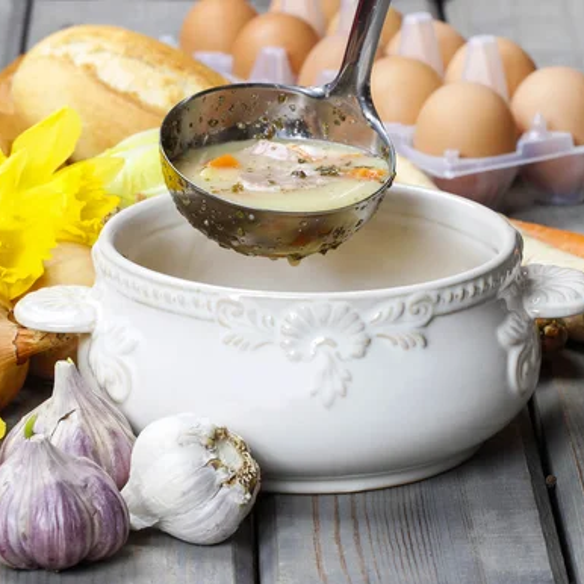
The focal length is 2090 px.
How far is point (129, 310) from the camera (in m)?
0.775
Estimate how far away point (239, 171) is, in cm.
82.3
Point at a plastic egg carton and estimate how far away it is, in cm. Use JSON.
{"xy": [456, 171], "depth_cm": 101.6}
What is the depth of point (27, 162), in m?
0.871
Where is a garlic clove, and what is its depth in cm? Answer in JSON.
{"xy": [50, 510], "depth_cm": 71.1}
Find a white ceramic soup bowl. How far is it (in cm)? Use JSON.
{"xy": [319, 336], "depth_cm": 74.6}
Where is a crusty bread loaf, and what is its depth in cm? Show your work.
Position in the image: (106, 82)
Endpoints: (12, 85), (226, 80)
Size in pixels = √((226 − 12)² + (85 − 80)²) = 214 px
True size ≈ 10.4 cm
Depth = focal length × true size ÷ size in pixels = 2090 × 10.4 ÷ 214 = 101.6 cm
